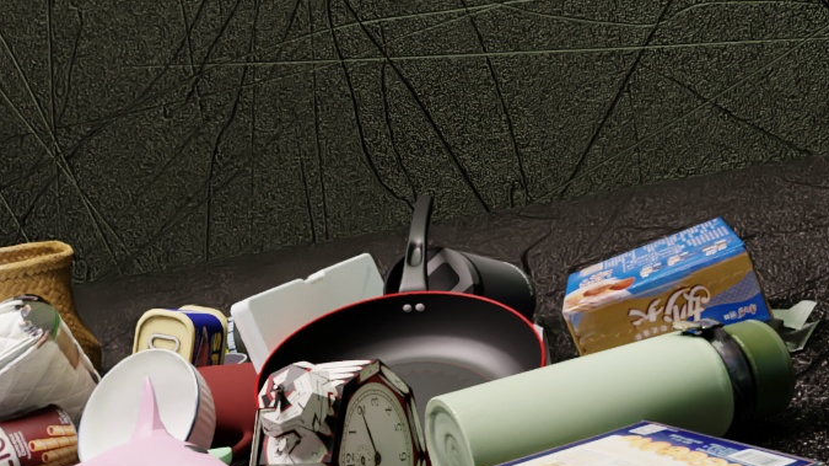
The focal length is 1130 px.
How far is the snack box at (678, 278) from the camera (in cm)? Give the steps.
Opposite edges: (570, 335), (753, 267)
Real span ≈ 17.5 cm
Span in pixels = √((753 - 570)² + (335 - 267)²) = 195 px
Distance = focal length × real span / span in pixels = 1130 × 17.5 / 195 = 101.4 cm
